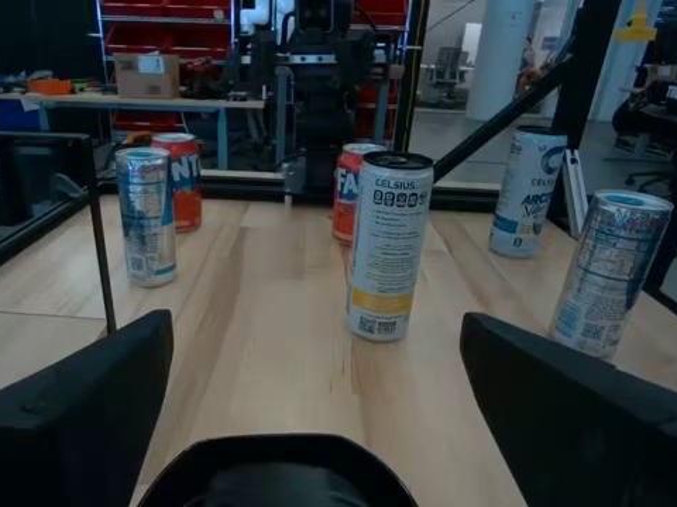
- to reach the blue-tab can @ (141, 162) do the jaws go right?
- No
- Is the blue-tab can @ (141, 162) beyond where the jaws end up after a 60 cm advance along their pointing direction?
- No
